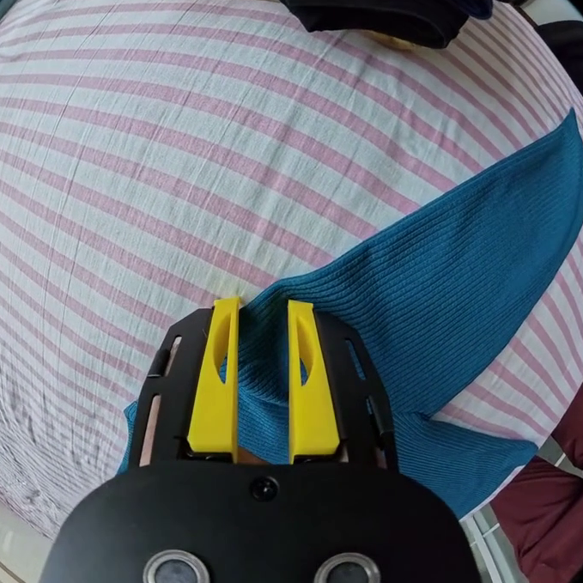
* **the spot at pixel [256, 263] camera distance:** 209 millimetres.
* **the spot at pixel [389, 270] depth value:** 209 millimetres.
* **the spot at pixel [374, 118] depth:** 183 millimetres.
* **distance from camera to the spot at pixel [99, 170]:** 174 millimetres.
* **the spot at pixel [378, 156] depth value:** 192 millimetres.
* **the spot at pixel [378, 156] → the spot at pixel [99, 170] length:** 267 millimetres.
